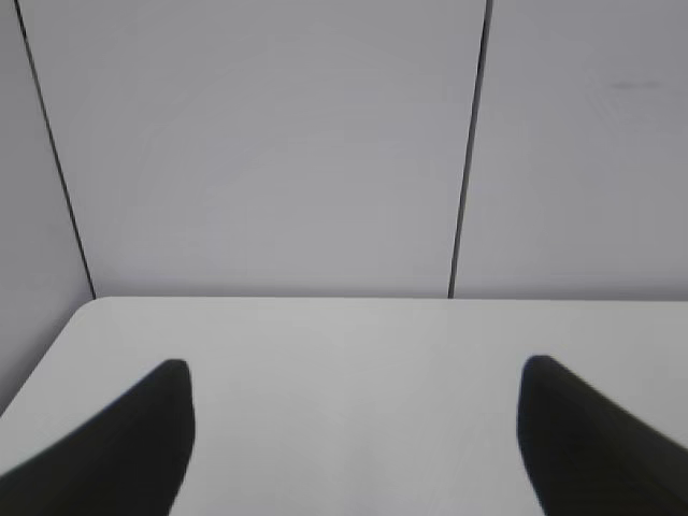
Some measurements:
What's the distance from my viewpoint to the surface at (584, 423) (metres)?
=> Somewhere near 0.090 m.
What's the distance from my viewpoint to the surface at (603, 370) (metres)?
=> Somewhere near 0.483 m.
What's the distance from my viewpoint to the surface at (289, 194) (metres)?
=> Somewhere near 0.539 m.
